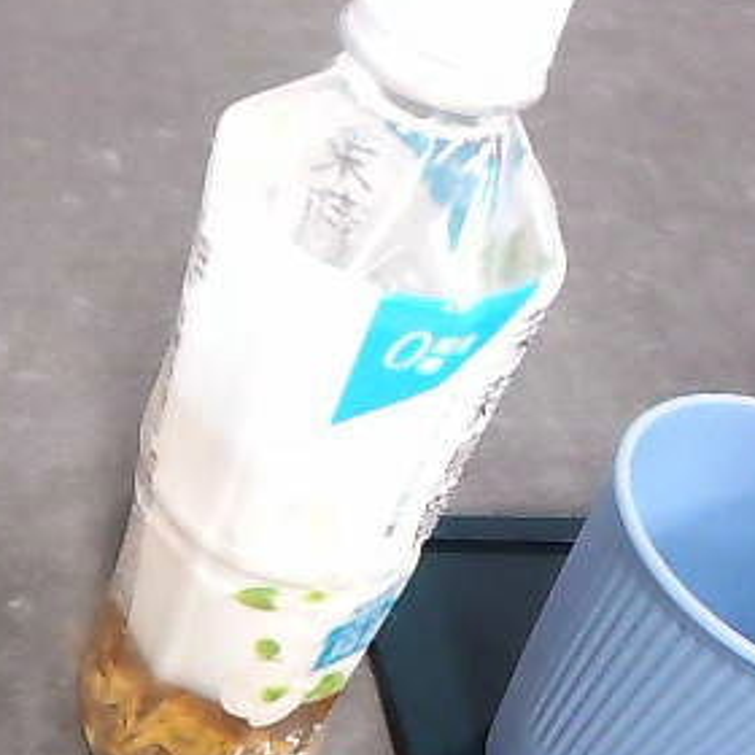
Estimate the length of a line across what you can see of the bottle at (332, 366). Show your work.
Physical size ≈ 5.6 cm
Edge pixels: (178, 328), (492, 407)
Size in the image = sqrt((492 - 178)^2 + (407 - 328)^2) = 324 px
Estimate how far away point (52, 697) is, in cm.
32.2
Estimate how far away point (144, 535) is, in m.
0.240
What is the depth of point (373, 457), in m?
0.204
